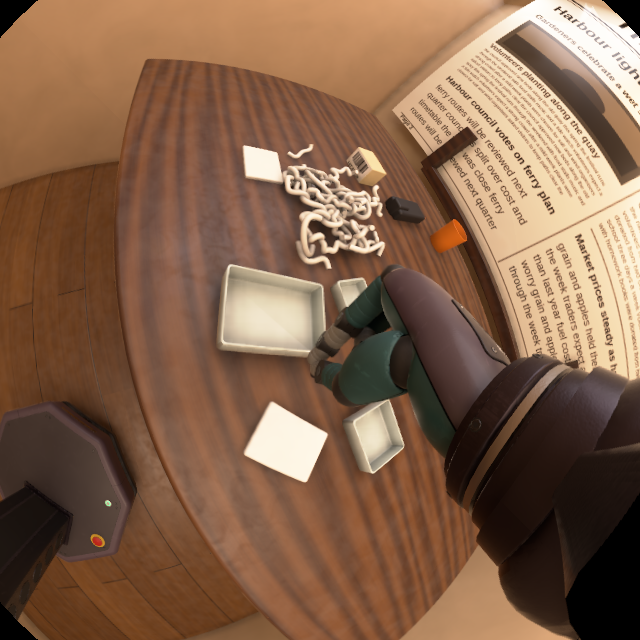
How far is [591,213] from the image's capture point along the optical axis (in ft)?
1.691

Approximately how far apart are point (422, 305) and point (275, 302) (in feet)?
0.958

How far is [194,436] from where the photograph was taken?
257mm

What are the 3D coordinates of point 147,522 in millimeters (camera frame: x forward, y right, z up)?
(607, -662, -777)

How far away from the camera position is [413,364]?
0.287 feet

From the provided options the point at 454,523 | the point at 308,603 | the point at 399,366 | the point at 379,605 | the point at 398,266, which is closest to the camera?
the point at 399,366

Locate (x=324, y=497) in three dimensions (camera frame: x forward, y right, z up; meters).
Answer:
(0.315, 0.007, -0.260)

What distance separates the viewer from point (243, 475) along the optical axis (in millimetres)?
271

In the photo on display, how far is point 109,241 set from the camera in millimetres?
841

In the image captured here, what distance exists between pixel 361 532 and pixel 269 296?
1.366ft

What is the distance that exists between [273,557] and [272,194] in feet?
1.950

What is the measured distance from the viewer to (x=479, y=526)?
0.046 meters

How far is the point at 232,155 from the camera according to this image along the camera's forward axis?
16.27 inches

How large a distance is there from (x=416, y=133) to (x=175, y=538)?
2.146m

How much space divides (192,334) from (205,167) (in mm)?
305

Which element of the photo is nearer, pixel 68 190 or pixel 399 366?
pixel 399 366

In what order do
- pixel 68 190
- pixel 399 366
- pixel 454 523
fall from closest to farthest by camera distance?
pixel 399 366, pixel 454 523, pixel 68 190

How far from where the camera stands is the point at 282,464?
294mm

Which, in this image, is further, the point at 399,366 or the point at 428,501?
the point at 428,501

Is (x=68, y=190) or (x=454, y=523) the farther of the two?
(x=68, y=190)

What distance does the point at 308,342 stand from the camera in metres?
0.380

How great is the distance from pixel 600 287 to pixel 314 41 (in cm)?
162.0

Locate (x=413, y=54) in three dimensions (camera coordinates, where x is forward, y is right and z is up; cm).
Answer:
(81.5, 52.5, 149.0)
